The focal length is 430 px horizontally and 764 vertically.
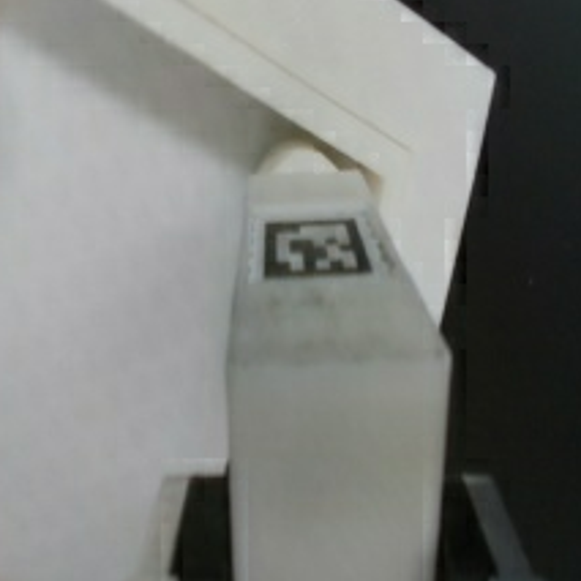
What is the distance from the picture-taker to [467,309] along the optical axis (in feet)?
0.542

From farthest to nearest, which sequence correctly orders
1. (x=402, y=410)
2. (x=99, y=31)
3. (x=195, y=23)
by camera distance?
(x=99, y=31)
(x=195, y=23)
(x=402, y=410)

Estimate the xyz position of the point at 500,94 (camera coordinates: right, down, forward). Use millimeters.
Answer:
(76, -40, 155)

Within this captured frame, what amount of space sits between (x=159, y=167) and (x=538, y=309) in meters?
0.146

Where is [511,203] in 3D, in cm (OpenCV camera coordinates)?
(8.3, -1.8, 16.1)

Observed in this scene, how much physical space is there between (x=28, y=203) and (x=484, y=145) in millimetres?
157

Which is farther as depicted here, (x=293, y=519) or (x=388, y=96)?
(x=388, y=96)

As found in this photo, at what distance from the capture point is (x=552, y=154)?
160 mm

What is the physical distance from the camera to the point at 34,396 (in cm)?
15.2

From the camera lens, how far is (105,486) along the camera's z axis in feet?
0.522

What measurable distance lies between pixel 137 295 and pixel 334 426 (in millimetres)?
106

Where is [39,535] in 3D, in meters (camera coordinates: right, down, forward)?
(-0.092, 0.050, 0.160)

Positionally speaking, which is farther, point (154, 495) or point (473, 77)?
point (154, 495)

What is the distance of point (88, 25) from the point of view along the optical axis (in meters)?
0.135

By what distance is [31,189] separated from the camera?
141 mm

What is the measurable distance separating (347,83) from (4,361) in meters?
0.126

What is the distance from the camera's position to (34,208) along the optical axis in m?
0.142

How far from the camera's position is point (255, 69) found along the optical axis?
117 mm

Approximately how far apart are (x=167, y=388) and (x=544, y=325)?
146 millimetres

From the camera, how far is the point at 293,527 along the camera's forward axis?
0.213 feet

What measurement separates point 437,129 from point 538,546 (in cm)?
12.6

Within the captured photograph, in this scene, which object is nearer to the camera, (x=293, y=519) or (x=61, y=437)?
(x=293, y=519)

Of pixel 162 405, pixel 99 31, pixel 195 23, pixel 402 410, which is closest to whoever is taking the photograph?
pixel 402 410
